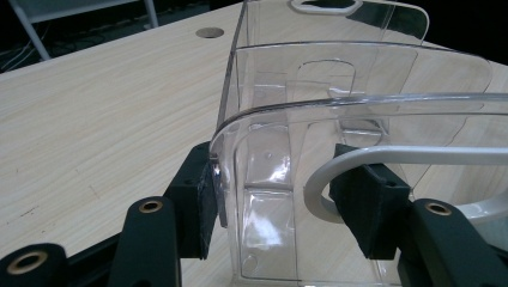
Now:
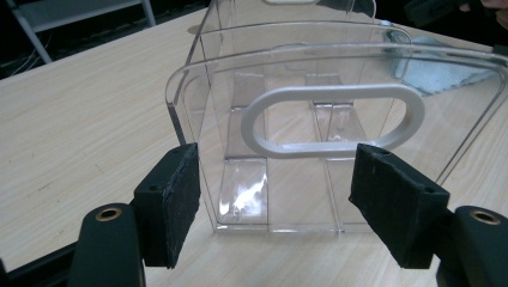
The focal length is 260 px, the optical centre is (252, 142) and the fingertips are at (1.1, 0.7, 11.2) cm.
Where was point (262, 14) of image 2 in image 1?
[289, 24]
